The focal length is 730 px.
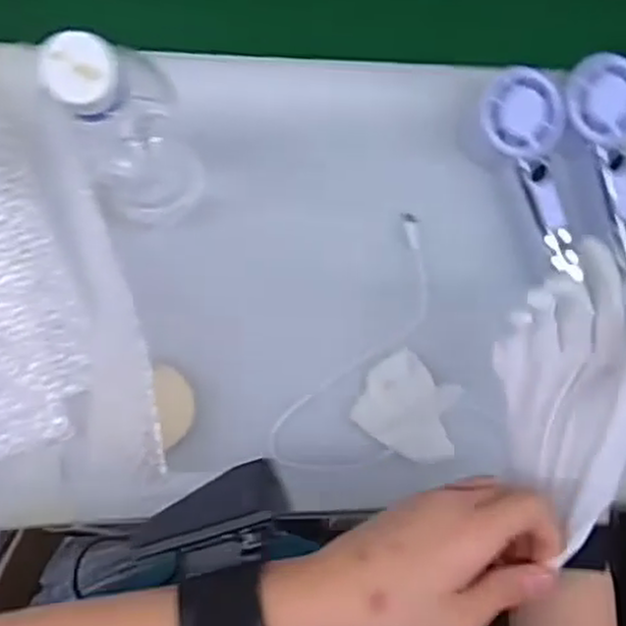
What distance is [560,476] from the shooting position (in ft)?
1.167

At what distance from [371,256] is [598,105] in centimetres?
18.8

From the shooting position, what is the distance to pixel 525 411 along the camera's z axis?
39.1 centimetres

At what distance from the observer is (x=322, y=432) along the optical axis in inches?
21.36

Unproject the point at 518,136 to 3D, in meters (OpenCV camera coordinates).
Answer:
(0.140, -0.117, 0.504)

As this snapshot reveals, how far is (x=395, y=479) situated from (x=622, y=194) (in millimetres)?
264

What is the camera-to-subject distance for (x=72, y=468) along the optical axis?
54.0cm

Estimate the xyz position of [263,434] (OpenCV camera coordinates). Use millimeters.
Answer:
(-35, 91, 534)

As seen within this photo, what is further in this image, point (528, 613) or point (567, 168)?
point (567, 168)

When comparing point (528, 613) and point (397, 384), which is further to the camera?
point (397, 384)

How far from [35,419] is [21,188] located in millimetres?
158

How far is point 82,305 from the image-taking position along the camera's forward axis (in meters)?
0.530

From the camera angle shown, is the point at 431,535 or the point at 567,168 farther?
the point at 567,168

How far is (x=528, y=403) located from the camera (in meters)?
0.393

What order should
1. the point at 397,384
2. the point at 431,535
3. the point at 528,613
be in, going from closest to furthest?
1. the point at 431,535
2. the point at 528,613
3. the point at 397,384

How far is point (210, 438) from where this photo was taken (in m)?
0.532

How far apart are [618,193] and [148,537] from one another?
39.7cm

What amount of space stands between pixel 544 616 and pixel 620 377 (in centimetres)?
12.8

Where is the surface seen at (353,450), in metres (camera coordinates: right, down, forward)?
(0.031, 0.105, 0.544)

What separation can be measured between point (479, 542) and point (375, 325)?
25.4 cm

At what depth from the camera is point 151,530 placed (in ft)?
1.052

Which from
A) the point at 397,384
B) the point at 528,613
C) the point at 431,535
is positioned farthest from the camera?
the point at 397,384

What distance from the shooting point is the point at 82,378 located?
519mm
